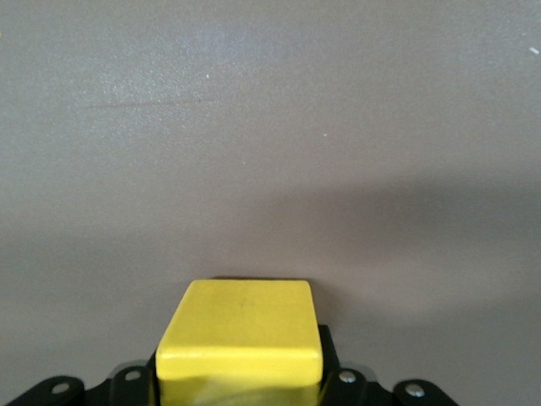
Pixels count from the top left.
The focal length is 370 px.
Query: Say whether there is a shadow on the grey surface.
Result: Yes, there is
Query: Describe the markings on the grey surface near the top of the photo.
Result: It has a faint thin line and a few tiny pale specks.
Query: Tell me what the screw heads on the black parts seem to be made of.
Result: Metal
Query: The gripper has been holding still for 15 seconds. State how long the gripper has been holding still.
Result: 15 seconds
Query: The spot at x=377, y=104 or the yellow block @ x=240, y=338: which one is nearer the camera?
Result: The yellow block @ x=240, y=338
